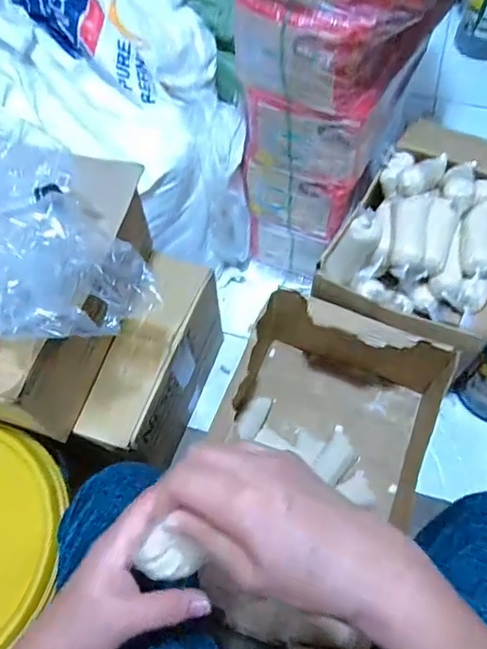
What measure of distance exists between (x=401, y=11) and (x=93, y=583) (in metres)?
0.74

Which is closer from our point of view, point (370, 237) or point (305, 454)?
point (370, 237)

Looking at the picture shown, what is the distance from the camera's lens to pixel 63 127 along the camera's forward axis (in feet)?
2.66

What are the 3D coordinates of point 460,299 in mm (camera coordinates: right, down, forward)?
(327, -37, 764)

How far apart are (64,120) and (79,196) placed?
300 millimetres

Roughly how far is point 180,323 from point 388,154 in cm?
48.6

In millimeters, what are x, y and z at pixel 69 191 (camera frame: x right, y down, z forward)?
(-197, -151, 579)

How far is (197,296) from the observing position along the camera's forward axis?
75.2 cm

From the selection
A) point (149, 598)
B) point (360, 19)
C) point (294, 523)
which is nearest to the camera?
point (294, 523)

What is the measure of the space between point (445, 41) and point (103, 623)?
1.57 m

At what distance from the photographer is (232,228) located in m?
0.96

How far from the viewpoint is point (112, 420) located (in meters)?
0.69

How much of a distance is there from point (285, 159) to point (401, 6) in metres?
0.26

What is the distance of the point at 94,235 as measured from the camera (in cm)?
60.3

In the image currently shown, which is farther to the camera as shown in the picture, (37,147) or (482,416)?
(482,416)

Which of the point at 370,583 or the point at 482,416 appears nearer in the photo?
the point at 370,583

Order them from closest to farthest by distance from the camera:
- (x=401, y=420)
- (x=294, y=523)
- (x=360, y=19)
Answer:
(x=294, y=523) → (x=360, y=19) → (x=401, y=420)

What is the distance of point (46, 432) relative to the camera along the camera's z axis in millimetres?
614

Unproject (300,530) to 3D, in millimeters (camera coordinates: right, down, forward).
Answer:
(27, 97, 241)

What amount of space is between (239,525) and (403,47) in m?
0.74

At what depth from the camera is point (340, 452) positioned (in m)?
0.86

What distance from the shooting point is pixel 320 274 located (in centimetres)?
81.2

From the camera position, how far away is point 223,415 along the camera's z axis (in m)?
0.70
